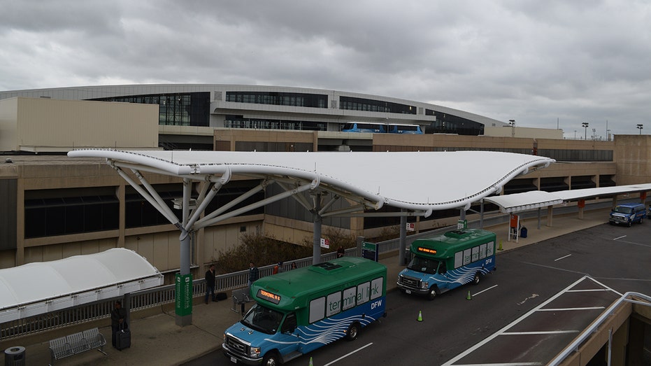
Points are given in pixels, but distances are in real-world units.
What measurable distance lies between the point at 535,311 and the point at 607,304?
153 inches

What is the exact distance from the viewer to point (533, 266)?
2886 centimetres

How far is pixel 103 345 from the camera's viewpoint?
15.3 meters

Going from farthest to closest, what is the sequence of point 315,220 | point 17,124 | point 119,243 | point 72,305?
1. point 17,124
2. point 119,243
3. point 315,220
4. point 72,305

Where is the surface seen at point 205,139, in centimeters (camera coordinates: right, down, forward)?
(-1582, -574, 6425)

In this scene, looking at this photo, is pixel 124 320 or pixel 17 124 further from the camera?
pixel 17 124

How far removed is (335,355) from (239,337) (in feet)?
11.1

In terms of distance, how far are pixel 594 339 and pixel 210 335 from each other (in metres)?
13.3

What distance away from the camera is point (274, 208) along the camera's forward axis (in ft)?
123

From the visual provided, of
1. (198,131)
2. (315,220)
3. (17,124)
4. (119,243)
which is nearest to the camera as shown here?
(315,220)

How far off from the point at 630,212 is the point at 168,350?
4451 centimetres

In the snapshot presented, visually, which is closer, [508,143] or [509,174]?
[509,174]

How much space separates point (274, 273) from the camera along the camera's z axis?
75.1ft

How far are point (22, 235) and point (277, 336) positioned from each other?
16927 millimetres

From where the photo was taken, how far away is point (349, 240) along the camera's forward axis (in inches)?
1292

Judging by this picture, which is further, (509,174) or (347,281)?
(509,174)

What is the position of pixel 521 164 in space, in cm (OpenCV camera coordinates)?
(1338, -129, 3319)

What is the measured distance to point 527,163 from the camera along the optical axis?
32.9 m

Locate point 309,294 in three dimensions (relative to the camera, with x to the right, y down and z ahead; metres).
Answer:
(-0.50, 3.51, 15.23)

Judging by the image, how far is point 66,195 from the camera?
2645cm

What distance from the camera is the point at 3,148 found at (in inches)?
1735

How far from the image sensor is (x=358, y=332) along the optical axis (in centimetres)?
1764

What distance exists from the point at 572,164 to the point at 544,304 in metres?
42.9
